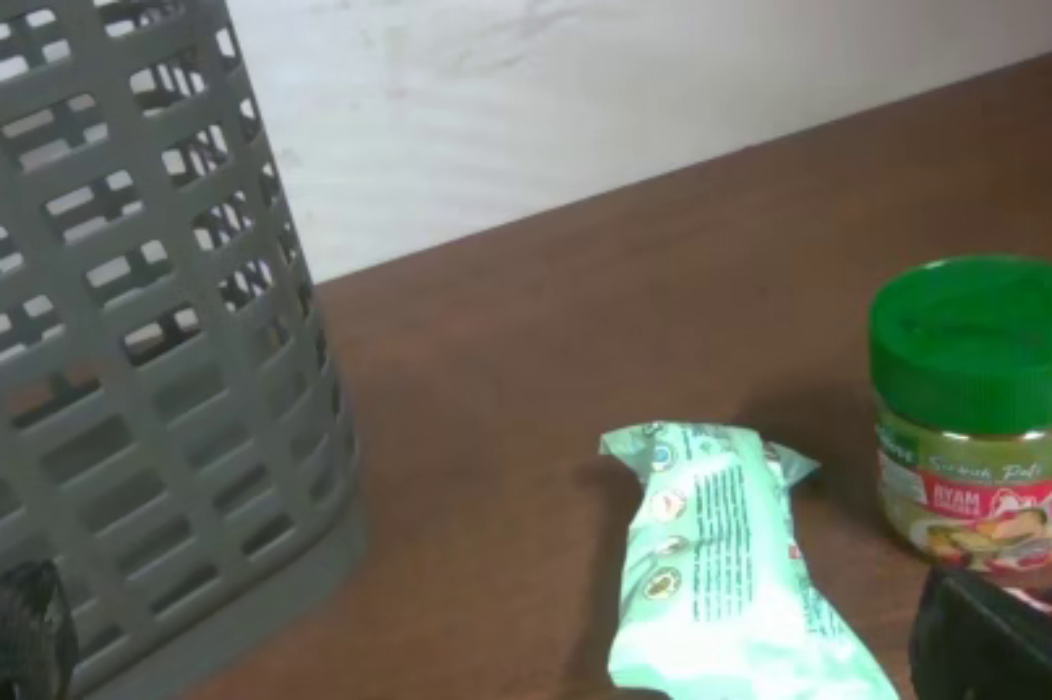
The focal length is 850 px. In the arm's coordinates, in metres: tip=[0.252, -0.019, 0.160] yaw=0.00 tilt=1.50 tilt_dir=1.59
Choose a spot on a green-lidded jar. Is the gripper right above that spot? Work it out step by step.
Green-lidded jar: pixel (990, 340)
Where the gripper would land: below the picture
Error right in the picture ~ 0.125 m
Error up in the picture ~ 0.146 m
Picture right, in the arm's axes = (cos(yaw), sin(yaw)) = (cos(0.00), sin(0.00)) = (1.000, 0.000)
Picture up, in the arm's axes = (-sin(yaw), cos(yaw)) = (0.000, 1.000)
Move = error right * picture right + error up * picture up = 0.125 * (1.000, 0.000) + 0.146 * (0.000, 1.000) = (0.125, 0.146) m
Goal = tip + move = (0.252, -0.019) + (0.125, 0.146) = (0.377, 0.127) m
Distance to move = sqrt(0.125**2 + 0.146**2) = 0.192 m
Lined up (within 0.02 m)? 0.192 >= 0.02, so no
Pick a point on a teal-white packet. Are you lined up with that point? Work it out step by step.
Teal-white packet: pixel (737, 636)
Where the gripper would land: below the picture
Error right in the picture ~ 0.032 m
Error up in the picture ~ 0.099 m
Picture right, in the arm's axes = (cos(yaw), sin(yaw)) = (cos(0.00), sin(0.00)) = (1.000, 0.000)
Picture up, in the arm's axes = (-sin(yaw), cos(yaw)) = (0.000, 1.000)
Move = error right * picture right + error up * picture up = 0.032 * (1.000, 0.000) + 0.099 * (0.000, 1.000) = (0.032, 0.099) m
Goal = tip + move = (0.252, -0.019) + (0.032, 0.099) = (0.284, 0.080) m
Distance to move = sqrt(0.032**2 + 0.099**2) = 0.104 m
Lined up (within 0.02 m)? 0.104 >= 0.02, so no
